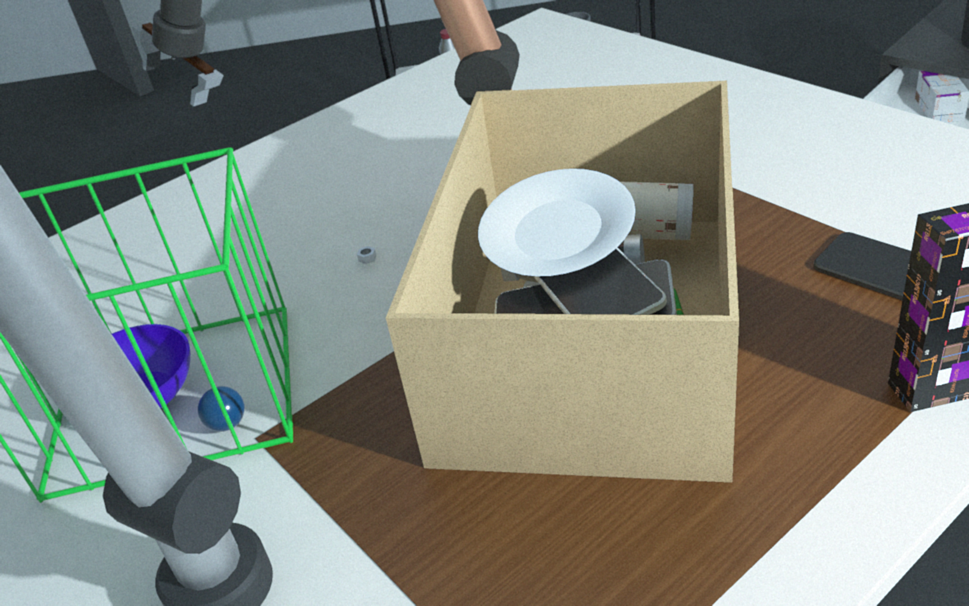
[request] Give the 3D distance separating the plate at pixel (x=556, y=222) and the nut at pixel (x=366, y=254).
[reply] 287 mm
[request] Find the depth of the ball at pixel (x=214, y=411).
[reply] 859 mm
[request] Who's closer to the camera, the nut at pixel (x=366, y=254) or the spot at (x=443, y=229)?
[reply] the spot at (x=443, y=229)
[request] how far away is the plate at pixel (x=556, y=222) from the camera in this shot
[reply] 872 mm
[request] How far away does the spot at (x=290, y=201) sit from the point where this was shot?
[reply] 1216 mm
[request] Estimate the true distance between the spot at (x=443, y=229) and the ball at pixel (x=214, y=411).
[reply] 269 mm
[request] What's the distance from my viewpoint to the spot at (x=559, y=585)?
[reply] 704 mm
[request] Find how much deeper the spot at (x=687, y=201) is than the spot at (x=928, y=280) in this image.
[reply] 228 mm
